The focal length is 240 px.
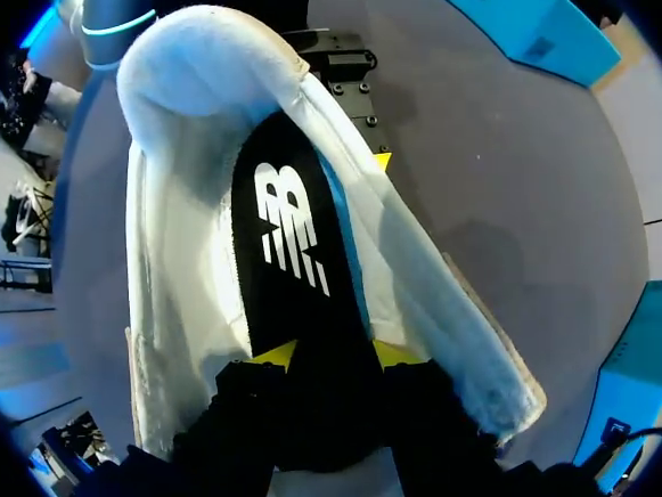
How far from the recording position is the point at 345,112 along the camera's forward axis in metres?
0.102

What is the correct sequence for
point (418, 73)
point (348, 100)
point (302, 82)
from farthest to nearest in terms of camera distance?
point (418, 73)
point (348, 100)
point (302, 82)

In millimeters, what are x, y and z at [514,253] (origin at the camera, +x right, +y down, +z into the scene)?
(134, 3, 138)

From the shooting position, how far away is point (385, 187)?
0.221 ft

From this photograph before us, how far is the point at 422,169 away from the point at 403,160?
1.4 cm

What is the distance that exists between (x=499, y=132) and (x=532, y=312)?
0.150 meters

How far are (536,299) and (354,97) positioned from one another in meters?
0.191

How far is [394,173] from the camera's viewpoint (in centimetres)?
14.5

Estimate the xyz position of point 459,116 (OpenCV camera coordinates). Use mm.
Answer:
(101, -105, 149)

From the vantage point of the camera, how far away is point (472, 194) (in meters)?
0.143

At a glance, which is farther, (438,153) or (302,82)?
(438,153)

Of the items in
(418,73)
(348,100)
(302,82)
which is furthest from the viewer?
(418,73)

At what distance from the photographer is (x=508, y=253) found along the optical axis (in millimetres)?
138

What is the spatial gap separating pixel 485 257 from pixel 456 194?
47 millimetres

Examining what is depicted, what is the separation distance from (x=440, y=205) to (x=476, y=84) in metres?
0.142

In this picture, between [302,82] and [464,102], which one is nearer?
[302,82]

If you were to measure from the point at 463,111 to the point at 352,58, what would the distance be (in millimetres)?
114

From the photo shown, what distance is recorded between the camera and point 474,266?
13.8cm

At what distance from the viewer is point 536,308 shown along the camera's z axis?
13.3cm

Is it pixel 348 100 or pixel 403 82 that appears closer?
pixel 348 100

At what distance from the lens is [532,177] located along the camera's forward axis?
14.4 centimetres

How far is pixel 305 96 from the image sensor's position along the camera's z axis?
57 mm

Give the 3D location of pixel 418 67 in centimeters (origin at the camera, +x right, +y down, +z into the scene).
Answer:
(7.5, -15.9, 15.5)
